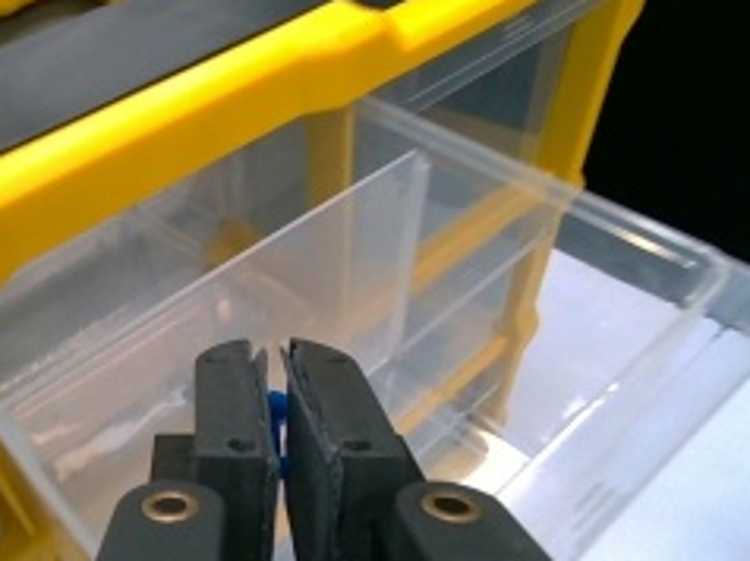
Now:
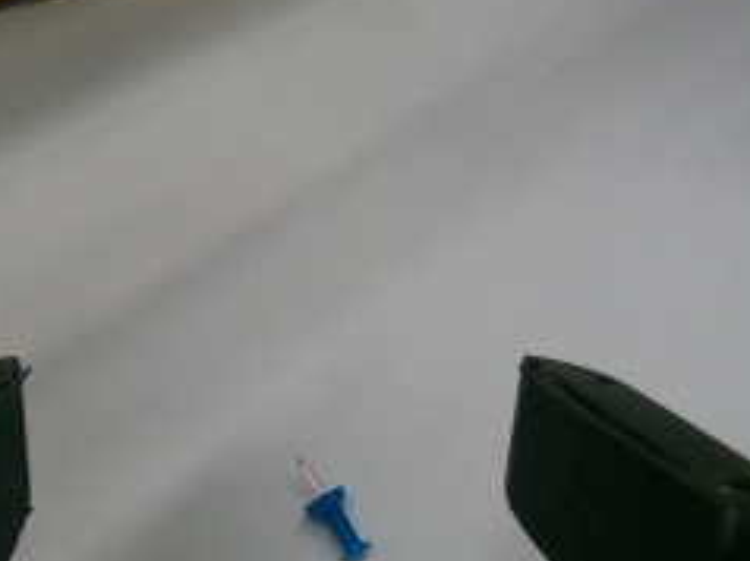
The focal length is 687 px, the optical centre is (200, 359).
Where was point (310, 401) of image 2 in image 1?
out of view
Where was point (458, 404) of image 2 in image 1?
out of view
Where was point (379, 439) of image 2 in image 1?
out of view
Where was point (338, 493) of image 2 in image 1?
out of view
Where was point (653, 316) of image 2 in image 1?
out of view
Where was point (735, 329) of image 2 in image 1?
out of view
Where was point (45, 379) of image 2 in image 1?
out of view
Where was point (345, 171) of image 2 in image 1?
out of view
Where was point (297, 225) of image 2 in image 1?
out of view
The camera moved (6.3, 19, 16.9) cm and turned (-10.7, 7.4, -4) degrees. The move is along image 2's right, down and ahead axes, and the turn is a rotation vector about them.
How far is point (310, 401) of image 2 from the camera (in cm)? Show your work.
Same point in image 1: out of view, so can't triangulate
Estimated depth: about 15.4 cm
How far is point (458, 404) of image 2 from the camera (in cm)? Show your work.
Same point in image 1: out of view, so can't triangulate
Estimated depth: about 15.4 cm
